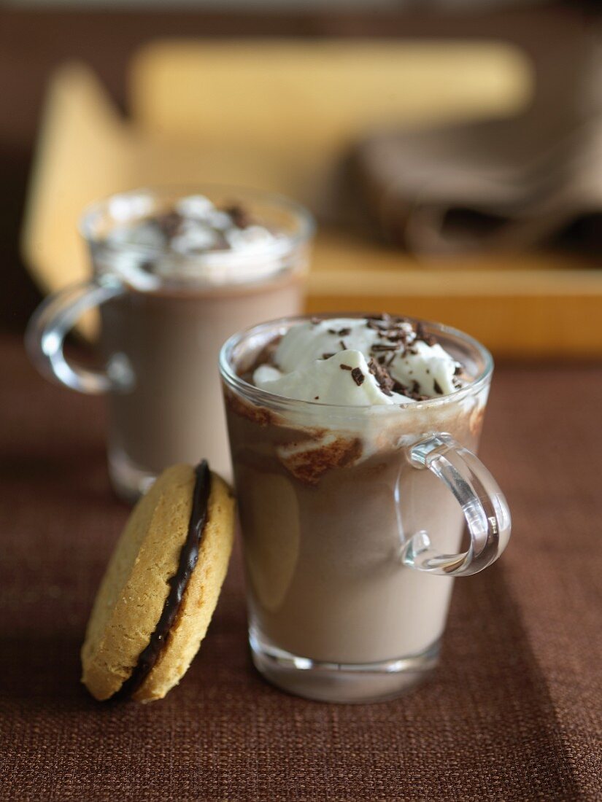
depth of the clear glass mug handle at pixel (471, 503)
The camera sees the clear glass mug handle at pixel (471, 503) at a depth of 37.3 cm.
What's nearer the camera in this picture, the spot at pixel (118, 283) or the chocolate filling in cookie at pixel (174, 583)?
When the spot at pixel (118, 283) and the chocolate filling in cookie at pixel (174, 583) are compared by distance to the camera, the closer is the chocolate filling in cookie at pixel (174, 583).
From the whipped cream topping at pixel (359, 363), how far is the chocolate filling in cookie at pixel (174, 583)?
Measured point to point, the whipped cream topping at pixel (359, 363) and the chocolate filling in cookie at pixel (174, 583) are 7.6 cm apart.
